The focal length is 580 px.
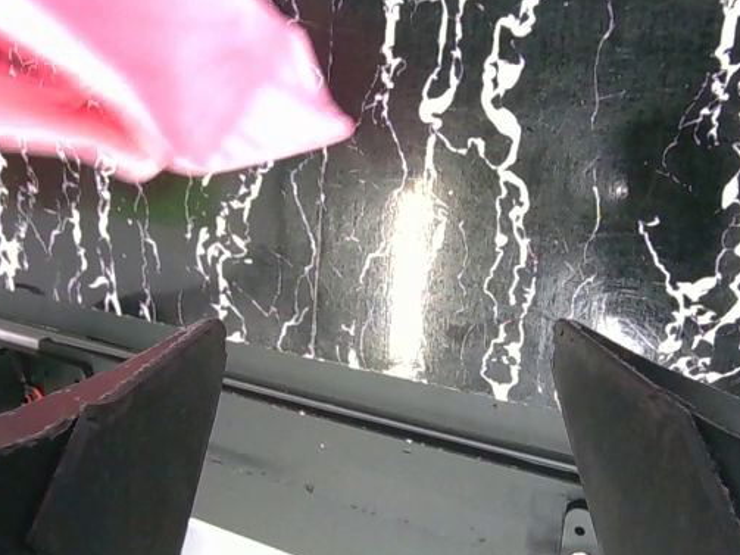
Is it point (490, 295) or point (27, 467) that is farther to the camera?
point (490, 295)

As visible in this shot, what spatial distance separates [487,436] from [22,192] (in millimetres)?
458

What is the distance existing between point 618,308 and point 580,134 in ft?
0.34

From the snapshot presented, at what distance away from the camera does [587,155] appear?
1.056 ft

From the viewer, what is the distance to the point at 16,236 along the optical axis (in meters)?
0.54

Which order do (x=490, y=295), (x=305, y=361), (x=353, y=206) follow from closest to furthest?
1. (x=490, y=295)
2. (x=353, y=206)
3. (x=305, y=361)

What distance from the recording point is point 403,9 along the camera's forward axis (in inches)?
13.93

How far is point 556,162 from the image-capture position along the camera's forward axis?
12.98 inches

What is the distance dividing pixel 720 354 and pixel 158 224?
40.4 centimetres

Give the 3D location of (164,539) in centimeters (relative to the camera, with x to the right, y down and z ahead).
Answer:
(-4.0, 5.0, 11.3)

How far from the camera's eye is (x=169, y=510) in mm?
116

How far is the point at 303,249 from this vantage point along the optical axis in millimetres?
412

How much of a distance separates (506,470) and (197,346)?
11.54 inches

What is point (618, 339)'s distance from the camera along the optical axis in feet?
1.09

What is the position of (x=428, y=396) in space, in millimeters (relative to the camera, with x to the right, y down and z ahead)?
(40, 81, 393)

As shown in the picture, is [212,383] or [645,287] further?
[645,287]

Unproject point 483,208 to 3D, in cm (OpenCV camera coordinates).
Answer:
(7.0, -4.3, 35.2)

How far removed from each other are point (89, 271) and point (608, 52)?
1.450ft

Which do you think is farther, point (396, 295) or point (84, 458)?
point (396, 295)

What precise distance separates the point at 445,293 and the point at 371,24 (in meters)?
0.18

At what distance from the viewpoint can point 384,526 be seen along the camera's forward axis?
0.41 meters

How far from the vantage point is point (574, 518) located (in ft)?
1.15

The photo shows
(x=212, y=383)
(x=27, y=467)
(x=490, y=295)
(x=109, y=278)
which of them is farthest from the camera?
(x=109, y=278)
